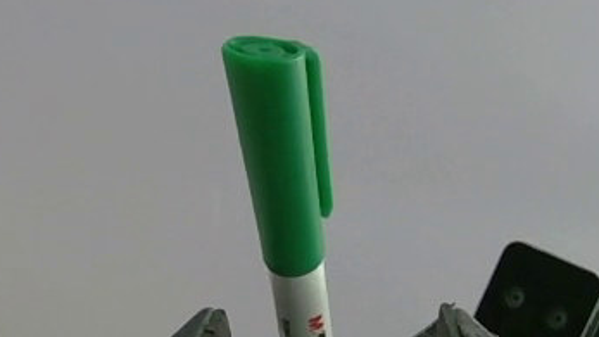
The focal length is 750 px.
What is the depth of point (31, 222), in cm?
74.4
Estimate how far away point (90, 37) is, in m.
0.734
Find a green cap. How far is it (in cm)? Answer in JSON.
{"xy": [275, 87], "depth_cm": 10.5}
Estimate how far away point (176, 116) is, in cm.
74.8
